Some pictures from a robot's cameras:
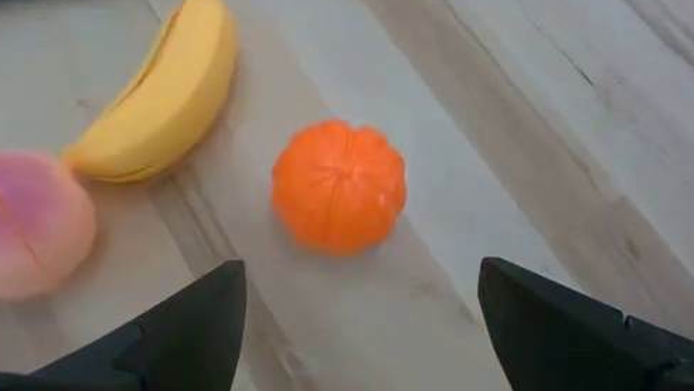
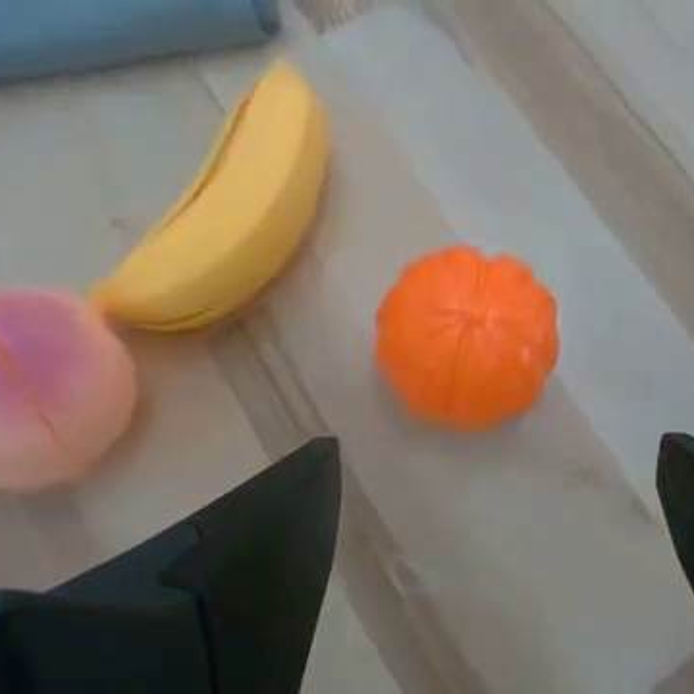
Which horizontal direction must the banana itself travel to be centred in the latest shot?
right
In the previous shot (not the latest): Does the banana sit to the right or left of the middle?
left
